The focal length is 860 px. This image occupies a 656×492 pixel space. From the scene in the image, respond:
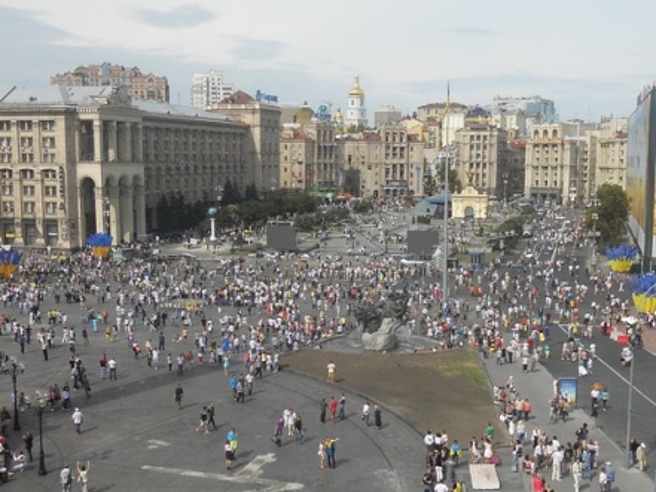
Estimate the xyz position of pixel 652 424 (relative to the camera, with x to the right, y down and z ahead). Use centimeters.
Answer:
(1161, 640, 2993)

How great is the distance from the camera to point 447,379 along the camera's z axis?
36270mm

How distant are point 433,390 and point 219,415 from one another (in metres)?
8.76

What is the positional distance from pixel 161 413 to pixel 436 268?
43.5 m

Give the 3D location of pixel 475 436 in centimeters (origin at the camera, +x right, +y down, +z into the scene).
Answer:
(498, 645, 2864)

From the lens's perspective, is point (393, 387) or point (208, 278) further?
point (208, 278)

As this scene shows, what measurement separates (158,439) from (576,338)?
81.8 ft

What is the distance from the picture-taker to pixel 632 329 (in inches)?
1710

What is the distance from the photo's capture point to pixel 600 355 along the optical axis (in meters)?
41.2

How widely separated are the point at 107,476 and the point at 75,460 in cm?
198

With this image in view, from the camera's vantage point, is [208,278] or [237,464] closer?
[237,464]

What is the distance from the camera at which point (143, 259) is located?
78.6m

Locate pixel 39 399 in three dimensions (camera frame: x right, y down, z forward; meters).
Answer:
(-8.86, 4.73, 27.03)

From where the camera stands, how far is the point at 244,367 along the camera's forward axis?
39.6m

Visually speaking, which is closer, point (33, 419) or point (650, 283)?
point (33, 419)

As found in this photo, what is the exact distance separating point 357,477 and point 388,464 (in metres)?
1.56

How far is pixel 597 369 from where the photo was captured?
38.3 m

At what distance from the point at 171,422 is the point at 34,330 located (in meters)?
19.6

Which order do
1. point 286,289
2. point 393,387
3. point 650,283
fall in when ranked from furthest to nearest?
point 286,289
point 650,283
point 393,387

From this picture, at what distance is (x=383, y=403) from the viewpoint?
32.9m

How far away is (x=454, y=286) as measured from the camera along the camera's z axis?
64550 millimetres

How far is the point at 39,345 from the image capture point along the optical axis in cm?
4380

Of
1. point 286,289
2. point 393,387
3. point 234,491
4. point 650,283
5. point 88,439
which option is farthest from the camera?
point 286,289
